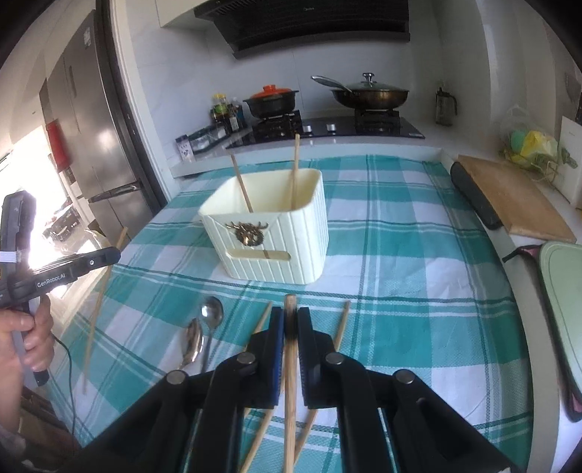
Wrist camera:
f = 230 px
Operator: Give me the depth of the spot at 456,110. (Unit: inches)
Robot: roughly 28.4 inches
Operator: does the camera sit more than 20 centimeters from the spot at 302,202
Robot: yep
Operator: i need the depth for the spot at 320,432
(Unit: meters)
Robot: roughly 0.164 meters
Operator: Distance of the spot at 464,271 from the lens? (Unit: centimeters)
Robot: roughly 27.6 centimeters
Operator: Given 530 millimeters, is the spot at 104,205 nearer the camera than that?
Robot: nope
